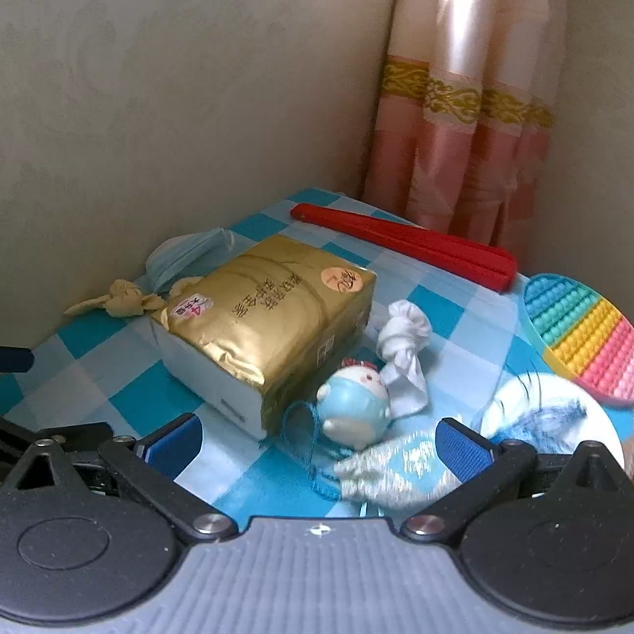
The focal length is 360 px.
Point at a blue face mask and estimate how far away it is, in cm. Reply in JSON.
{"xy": [186, 254], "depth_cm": 31.1}
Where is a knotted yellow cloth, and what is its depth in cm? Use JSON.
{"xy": [122, 300], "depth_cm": 27.9}
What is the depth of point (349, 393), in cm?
20.8
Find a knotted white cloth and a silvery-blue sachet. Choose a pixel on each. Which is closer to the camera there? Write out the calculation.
Knotted white cloth: at (404, 349), depth ~ 25.5 cm
Silvery-blue sachet: at (391, 470), depth ~ 17.7 cm
Compare the depths: 17.7 < 25.5
Closer to the camera: silvery-blue sachet
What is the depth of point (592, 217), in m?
0.80
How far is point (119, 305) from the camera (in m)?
0.28
